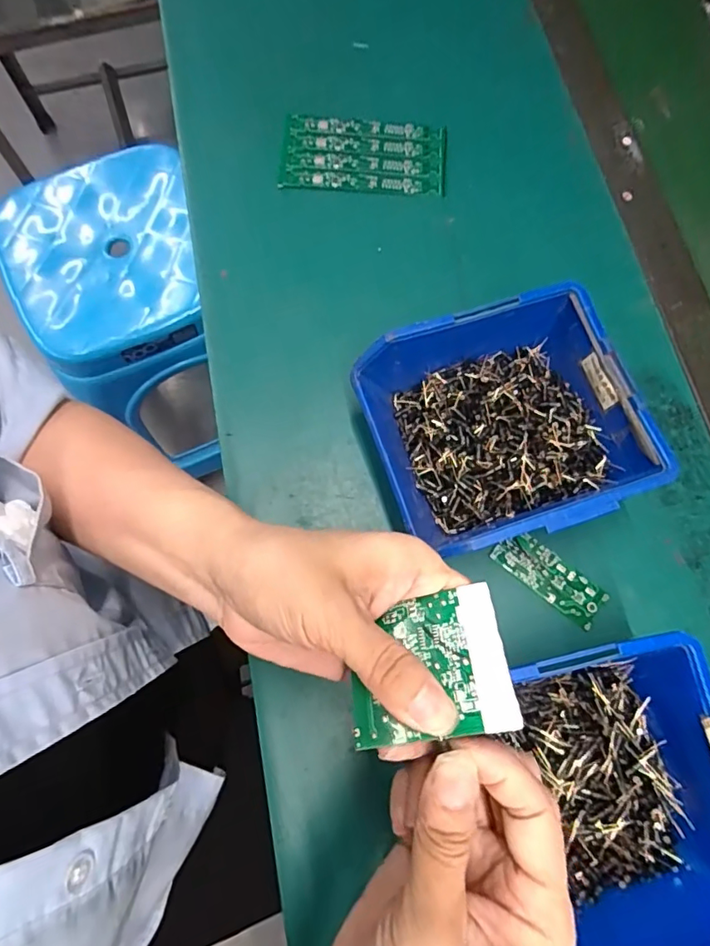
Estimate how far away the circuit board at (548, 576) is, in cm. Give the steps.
Edges: (503, 541), (597, 613)
Actual size ≈ 6.8 cm
Size in pixels = √((597 - 503)² + (613 - 541)²) = 118 px
Focal length ≈ 510 px
Depth = focal length · actual size / size in pixels = 510 · 6.8 / 118 = 29.4 cm
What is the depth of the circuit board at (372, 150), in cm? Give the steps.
Edges: (283, 150), (445, 162)
Actual size ≈ 11.9 cm
Size in pixels = √((445 - 283)² + (162 - 150)²) = 162 px
Depth = focal length · actual size / size in pixels = 510 · 11.9 / 162 = 37.5 cm
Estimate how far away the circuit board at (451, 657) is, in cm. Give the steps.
Edges: (351, 684), (505, 656)
Actual size ≈ 5.8 cm
Size in pixels = √((505 - 351)² + (684 - 656)²) = 157 px
Depth = focal length · actual size / size in pixels = 510 · 5.8 / 157 = 18.8 cm
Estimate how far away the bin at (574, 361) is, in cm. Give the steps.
Edges: (385, 472), (631, 381)
Actual size ≈ 14.7 cm
Size in pixels = √((631 - 385)² + (472 - 381)²) = 262 px
Depth = focal length · actual size / size in pixels = 510 · 14.7 / 262 = 28.6 cm
